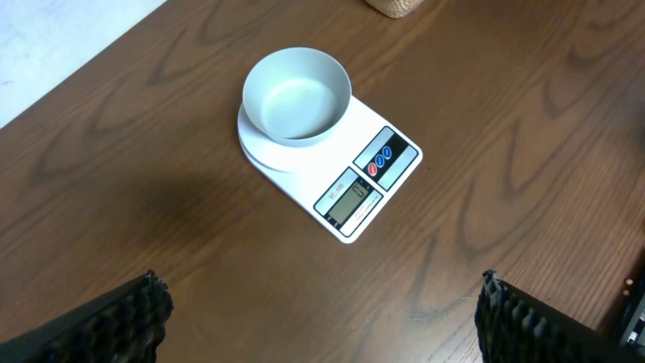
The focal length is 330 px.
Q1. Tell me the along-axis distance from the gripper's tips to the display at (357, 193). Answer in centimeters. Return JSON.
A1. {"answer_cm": 27.4}

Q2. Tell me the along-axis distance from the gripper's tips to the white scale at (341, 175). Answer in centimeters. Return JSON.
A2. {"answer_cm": 28.6}

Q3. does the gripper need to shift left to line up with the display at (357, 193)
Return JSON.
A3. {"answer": false}

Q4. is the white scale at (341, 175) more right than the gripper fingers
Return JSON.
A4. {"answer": true}

